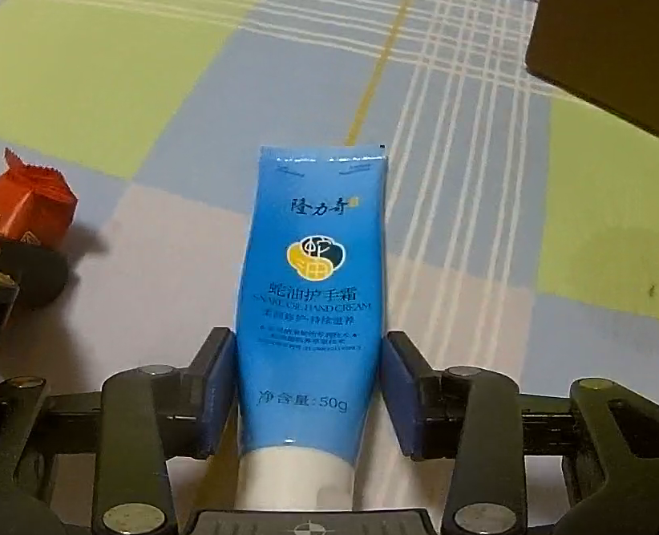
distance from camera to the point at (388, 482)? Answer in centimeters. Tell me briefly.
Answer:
The camera is 15.3 cm from the point at (388, 482).
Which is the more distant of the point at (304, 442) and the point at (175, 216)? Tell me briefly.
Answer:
Probably the point at (175, 216).
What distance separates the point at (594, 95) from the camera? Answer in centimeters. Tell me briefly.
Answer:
Roughly 23.6 cm from the viewpoint.
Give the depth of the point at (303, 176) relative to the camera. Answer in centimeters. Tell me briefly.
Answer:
19.4 cm or so.
